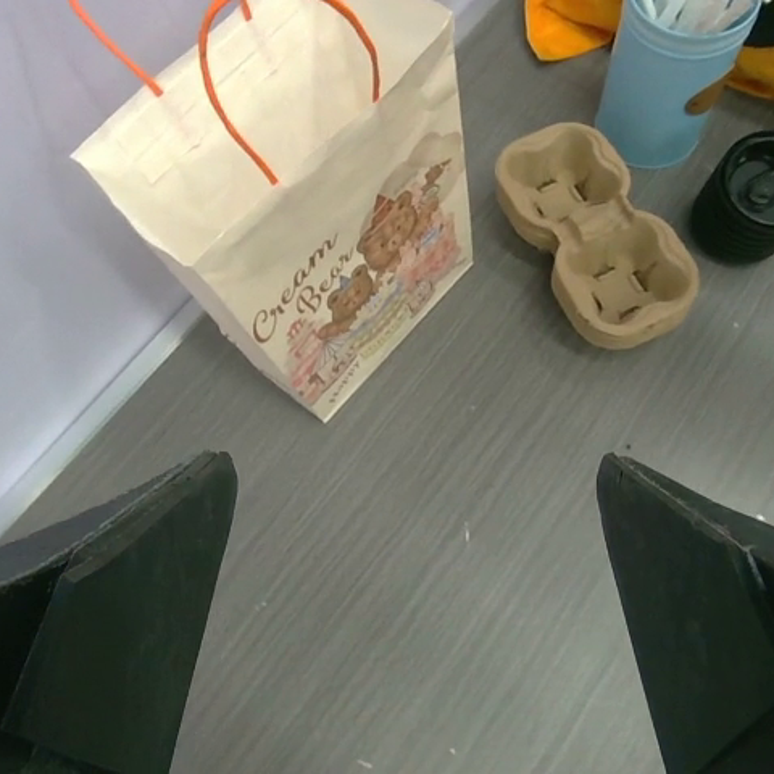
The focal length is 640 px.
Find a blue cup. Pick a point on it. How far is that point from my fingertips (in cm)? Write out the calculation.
Where the fingertips would meet: pixel (414, 468), depth ≈ 14.9 cm
Blue cup: pixel (665, 76), depth ≈ 53.4 cm
Forward = object depth − fingertip depth = 53.4 − 14.9 = 38.5 cm
Right of the fingertips ≈ 20.4 cm
Down from the fingertips ≈ -28.5 cm
Total distance = √(forward² + right² + down²) = √(38.5² + 20.4² + (-28.5)²) = 52.1 cm
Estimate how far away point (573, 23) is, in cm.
70.0
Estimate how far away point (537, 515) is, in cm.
53.0
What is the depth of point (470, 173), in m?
0.65
